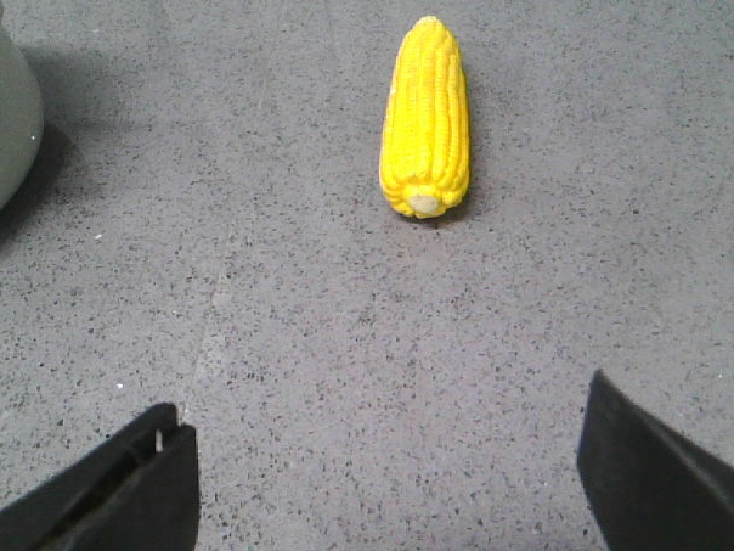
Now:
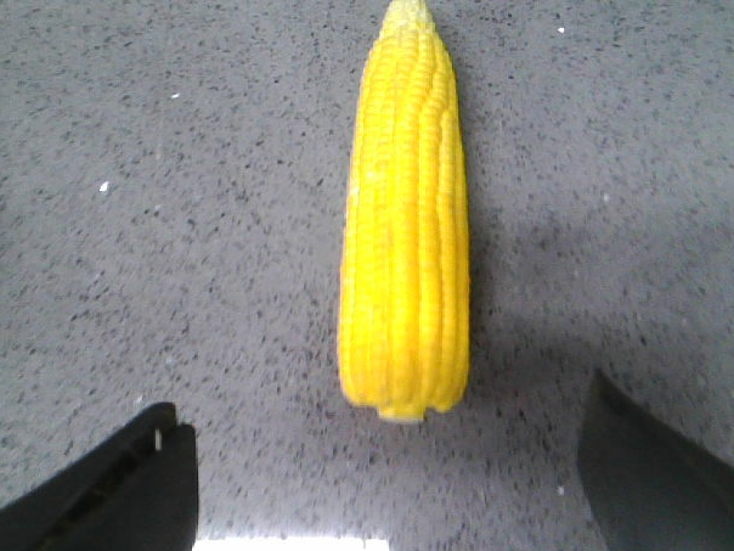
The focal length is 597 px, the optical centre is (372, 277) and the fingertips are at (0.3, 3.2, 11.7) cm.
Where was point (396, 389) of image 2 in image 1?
[421, 162]
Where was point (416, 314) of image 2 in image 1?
[433, 129]
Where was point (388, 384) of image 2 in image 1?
[415, 161]
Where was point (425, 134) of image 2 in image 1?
[440, 57]
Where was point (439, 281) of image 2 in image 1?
[448, 118]
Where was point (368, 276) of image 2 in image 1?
[402, 118]
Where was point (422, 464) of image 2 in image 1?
[436, 256]
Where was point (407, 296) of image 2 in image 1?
[428, 121]
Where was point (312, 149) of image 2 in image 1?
[363, 102]
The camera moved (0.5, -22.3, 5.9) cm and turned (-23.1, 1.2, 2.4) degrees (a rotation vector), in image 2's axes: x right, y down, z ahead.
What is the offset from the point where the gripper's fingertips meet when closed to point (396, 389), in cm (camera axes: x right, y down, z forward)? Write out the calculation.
Same point in image 1: (421, 162)
Lens distortion: small
Corrected for the turn = (421, 162) rotated by (23.1, -1.2, -2.4) degrees = (405, -127)
Shift in y = -127 - 389 = -516 px
Pixels from centre = -127 - 277 = -404 px
Depth = (focal length * move down - pixels from centre * move ahead) / shift = (597 * (-22.3) - (-404) * 5.9) / (-516) = (-13313.1 - (-2383.6)) / (-516) = -10929.5 / (-516) = 21.2 cm
Right of the camera = (x - centre x) * depth / focal length = (396 - 372) * 21.2 / 597 = 0.9 cm
Down from the camera = (y - centre y) * depth / focal length = (389 - 277) * 21.2 / 597 = 4.0 cm
Offset = (right, down, depth) - fingertips = (0.9, 4.0, 21.2) - (0.3, 3.2, 11.7) = (0.6, 0.8, 9.5) cm
If I closed now, would that point be between the fingertips? no
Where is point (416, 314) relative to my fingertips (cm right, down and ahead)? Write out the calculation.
Same point in image 1: (433, 129)
Lens distortion: small
Corrected for the turn = (433, 129) rotated by (23.1, -1.2, -2.4) degrees = (419, -175)
Shift in y = -175 - 314 = -489 px
Pixels from centre = -175 - 277 = -452 px
Depth = (focal length * move down - pixels from centre * move ahead) / shift = (597 * (-22.3) - (-452) * 5.9) / (-489) = (-13313.1 - (-2666.8)) / (-489) = -10646.3 / (-489) = 21.8 cm
Right of the camera = (x - centre x) * depth / focal length = (416 - 372) * 21.8 / 597 = 1.6 cm
Down from the camera = (y - centre y) * depth / focal length = (314 - 277) * 21.8 / 597 = 1.4 cm
Offset = (right, down, depth) - fingertips = (1.6, 1.4, 21.8) - (0.3, 3.2, 11.7) = (1.3, -1.8, 10.1) cm
If I closed now, would that point be between the fingertips? no
